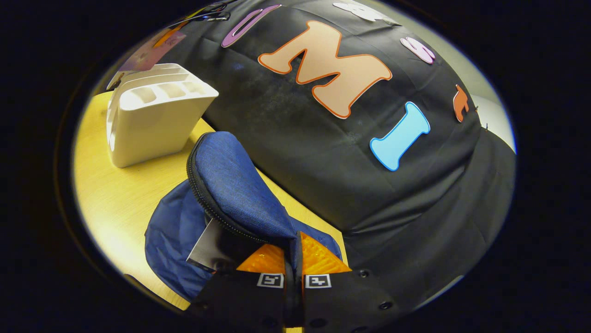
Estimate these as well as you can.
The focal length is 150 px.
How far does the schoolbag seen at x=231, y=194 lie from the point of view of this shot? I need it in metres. 0.101 metres from the camera.
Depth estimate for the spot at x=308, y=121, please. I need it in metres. 0.440 metres or so.
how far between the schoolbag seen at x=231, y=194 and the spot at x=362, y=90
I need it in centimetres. 46.3 centimetres or so.
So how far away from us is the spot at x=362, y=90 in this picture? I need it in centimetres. Close to 35.5 centimetres.
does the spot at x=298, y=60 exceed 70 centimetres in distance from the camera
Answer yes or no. no
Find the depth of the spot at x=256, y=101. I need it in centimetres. It's roughly 43.6 centimetres from the lens.
